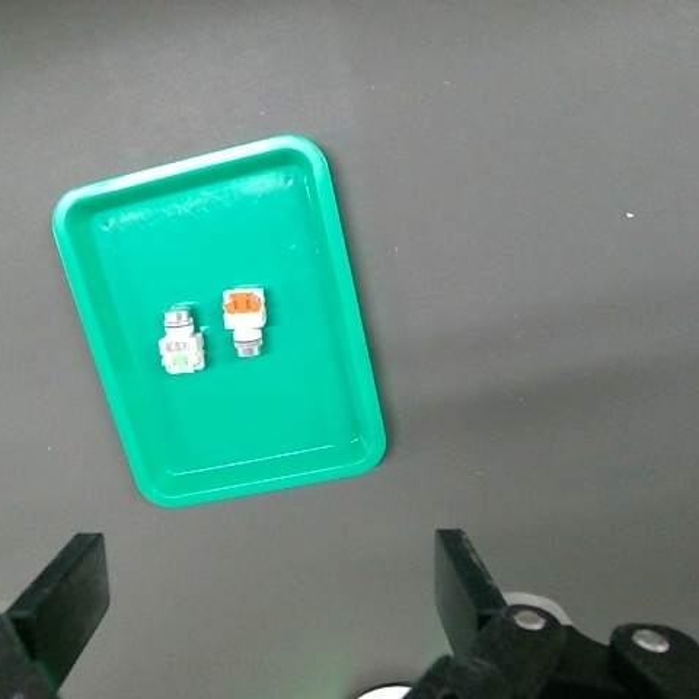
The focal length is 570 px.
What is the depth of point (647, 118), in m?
0.49
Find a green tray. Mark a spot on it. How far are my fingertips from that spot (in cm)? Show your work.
Where the fingertips would meet: at (273, 569), depth ≈ 16.4 cm
Green tray: at (156, 239), depth ≈ 54.8 cm
Forward = object depth − fingertip depth = 54.8 − 16.4 = 38.4 cm
Right of the fingertips ≈ -13.8 cm
Down from the fingertips ≈ -17.5 cm
Distance = √(forward² + right² + down²) = √(38.4² + (-13.8)² + (-17.5)²) = 44.4 cm
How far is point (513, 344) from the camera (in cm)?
55.2
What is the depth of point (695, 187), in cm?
50.4
